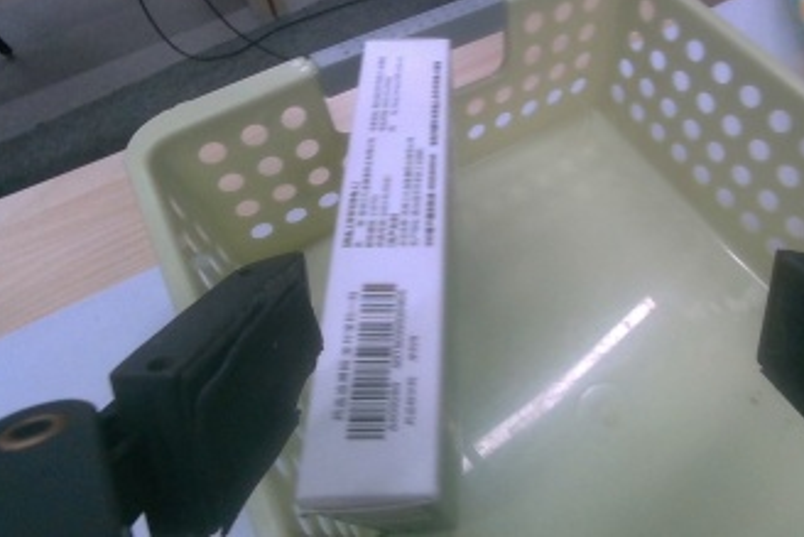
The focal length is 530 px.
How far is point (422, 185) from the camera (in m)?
0.146
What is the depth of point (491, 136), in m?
0.256
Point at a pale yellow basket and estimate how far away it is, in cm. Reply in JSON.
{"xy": [655, 160], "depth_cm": 26.1}
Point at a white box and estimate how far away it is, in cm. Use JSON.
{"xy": [371, 472], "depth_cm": 10.8}
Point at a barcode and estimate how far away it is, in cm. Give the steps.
Pixel: (378, 332)
Endpoints: (367, 437), (380, 285)
Apparent span = sqrt((380 - 367)**2 + (437 - 285)**2) = 153 px
Actual span ~ 3.5 cm
Distance = focal length * actual span / apparent span = 530 * 3.5 / 153 = 12.1 cm
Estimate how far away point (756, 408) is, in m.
0.207
